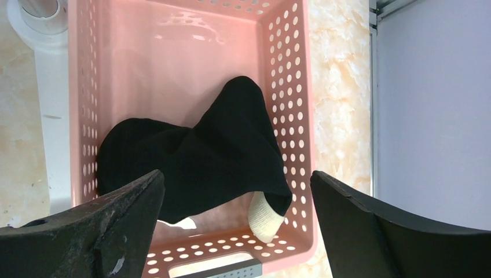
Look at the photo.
Is the arm lined up on the black garment near (217, 158), give or take 2 cm? (yes/no)
=> no
In which direction and by how much should the end effector translate sideways to align with the pink basket near (159, 50) in centimetres?
=> 9.1 cm to the left
what depth is the pink basket near (159, 50) at
In centimetres, please.
=> roughly 27.6 cm
Give the along-axis distance from the fingertip plane to the black garment near (217, 158). In centimetres, please.
=> roughly 4.9 cm
